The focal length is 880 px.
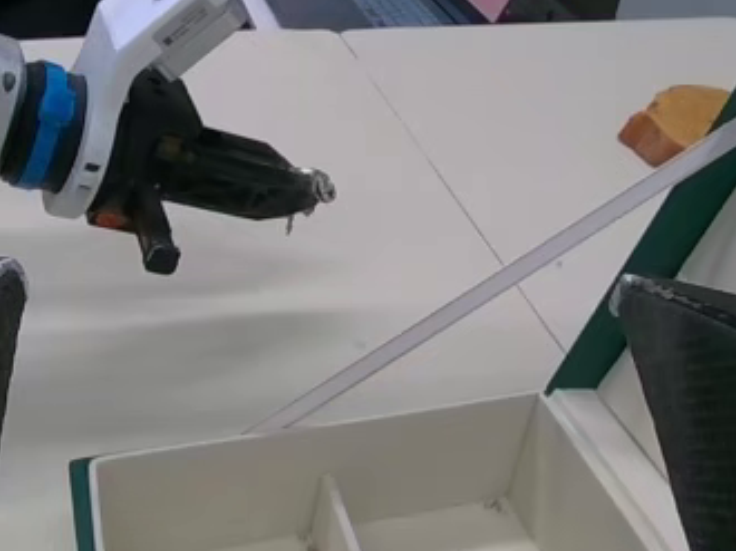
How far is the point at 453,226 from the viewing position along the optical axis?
52.2 cm

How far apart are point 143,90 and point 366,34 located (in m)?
0.444

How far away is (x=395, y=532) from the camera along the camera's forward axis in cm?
33.5

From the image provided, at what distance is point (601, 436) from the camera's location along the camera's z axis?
1.040ft

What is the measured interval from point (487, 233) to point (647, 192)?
0.766 feet

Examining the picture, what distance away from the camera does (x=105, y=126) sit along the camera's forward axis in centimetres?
29.1

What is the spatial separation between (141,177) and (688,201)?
0.190 meters

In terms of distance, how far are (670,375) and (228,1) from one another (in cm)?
23.1

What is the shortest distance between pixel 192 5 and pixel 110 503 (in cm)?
16.7

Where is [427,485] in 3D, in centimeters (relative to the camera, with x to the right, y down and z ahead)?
(2.1, 7.7, 33.4)

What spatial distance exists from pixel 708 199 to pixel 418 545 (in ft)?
0.520

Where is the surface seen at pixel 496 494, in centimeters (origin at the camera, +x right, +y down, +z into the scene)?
(4.8, 8.4, 35.1)

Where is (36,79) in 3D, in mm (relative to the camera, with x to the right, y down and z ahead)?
(-116, -69, 291)

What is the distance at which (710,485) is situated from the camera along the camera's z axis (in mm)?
91

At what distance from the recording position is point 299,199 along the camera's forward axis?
1.197ft

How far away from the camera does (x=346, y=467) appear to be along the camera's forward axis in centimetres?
31.1

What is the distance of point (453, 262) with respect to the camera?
491mm

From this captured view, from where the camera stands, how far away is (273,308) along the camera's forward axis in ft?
1.431
